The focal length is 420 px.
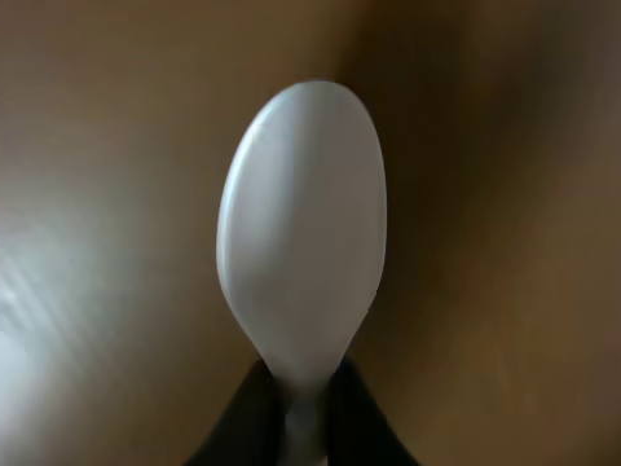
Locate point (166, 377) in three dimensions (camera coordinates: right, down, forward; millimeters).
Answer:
(-75, 75, 216)

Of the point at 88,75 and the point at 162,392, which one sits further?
the point at 162,392

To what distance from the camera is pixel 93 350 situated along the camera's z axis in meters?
0.203

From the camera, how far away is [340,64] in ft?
0.703

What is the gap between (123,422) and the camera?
0.212 m

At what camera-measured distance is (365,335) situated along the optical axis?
0.241 m

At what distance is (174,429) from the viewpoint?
22.1 centimetres

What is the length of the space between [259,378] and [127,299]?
14.7cm

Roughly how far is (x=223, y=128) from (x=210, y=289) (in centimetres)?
8.2

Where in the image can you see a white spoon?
(300,233)

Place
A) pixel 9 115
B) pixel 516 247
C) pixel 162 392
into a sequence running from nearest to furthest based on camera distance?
pixel 9 115 → pixel 162 392 → pixel 516 247

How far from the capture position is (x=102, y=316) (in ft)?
0.664

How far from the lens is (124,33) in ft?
0.617

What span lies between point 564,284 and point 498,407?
8.9 cm

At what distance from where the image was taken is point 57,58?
0.182m

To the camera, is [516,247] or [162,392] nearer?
[162,392]

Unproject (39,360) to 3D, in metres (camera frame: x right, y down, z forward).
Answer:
(-0.130, 0.061, 0.196)

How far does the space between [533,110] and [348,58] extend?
11.0 centimetres
